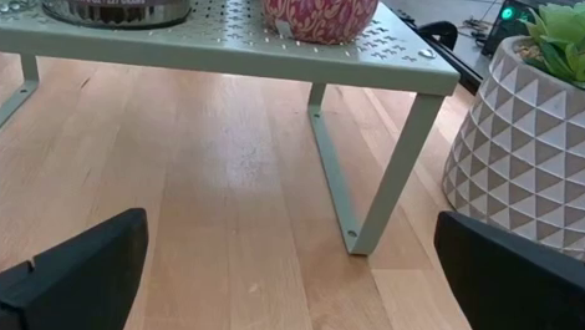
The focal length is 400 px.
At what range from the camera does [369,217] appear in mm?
253

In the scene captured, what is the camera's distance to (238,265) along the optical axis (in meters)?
0.251

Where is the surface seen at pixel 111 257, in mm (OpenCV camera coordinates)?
(-38, 19, 82)

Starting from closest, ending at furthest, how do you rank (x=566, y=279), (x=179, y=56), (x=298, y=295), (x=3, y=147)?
(x=566, y=279), (x=179, y=56), (x=298, y=295), (x=3, y=147)

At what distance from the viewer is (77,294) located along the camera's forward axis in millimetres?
70

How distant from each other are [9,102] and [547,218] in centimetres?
44.5

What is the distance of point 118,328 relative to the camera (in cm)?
8.7

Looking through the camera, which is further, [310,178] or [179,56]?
[310,178]

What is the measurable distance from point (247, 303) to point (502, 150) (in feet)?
0.660

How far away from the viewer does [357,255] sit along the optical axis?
278 mm

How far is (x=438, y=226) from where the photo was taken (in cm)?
11.2

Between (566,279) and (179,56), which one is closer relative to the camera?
(566,279)

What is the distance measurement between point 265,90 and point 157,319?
0.304m

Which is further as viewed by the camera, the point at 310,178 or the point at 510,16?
the point at 510,16

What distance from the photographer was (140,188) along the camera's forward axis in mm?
291

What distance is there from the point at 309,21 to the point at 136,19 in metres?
0.081

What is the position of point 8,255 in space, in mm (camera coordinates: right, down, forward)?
(-167, 53, 223)

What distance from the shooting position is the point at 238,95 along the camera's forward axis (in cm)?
44.1

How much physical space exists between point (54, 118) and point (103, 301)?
0.323 meters

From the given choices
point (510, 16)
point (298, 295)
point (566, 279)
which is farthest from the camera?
point (510, 16)

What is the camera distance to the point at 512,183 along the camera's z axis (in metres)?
0.288

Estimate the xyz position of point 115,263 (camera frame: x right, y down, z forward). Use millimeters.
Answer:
(-38, 21, 84)

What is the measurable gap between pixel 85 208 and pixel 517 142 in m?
0.294
